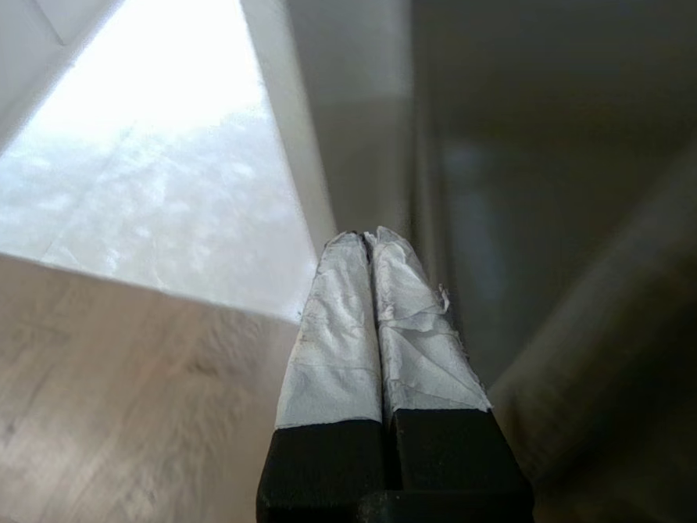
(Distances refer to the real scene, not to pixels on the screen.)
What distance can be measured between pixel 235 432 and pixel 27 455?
0.377m

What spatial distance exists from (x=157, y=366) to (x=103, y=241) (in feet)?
1.134

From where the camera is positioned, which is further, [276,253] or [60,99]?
[60,99]

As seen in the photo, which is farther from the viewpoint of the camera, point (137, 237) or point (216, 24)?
point (216, 24)

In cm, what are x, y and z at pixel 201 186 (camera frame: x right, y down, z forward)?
(-33.0, -16.8, 113.4)

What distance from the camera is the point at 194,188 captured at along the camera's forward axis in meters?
1.133

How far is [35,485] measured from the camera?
0.816 meters

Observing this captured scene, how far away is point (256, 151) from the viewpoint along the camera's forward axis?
117.8cm

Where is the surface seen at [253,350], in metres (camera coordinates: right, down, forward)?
(-0.171, 0.160, 0.906)

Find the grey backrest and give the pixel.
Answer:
[602,222]

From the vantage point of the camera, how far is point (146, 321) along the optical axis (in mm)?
963

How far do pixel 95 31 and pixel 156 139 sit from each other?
1.841ft

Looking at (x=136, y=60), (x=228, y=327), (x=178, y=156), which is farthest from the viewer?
(x=136, y=60)

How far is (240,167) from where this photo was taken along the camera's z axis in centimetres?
115.5

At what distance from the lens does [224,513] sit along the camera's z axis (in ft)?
2.513

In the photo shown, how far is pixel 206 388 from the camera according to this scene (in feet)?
2.876

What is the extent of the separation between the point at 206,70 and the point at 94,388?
882 mm

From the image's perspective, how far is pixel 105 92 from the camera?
4.476 feet
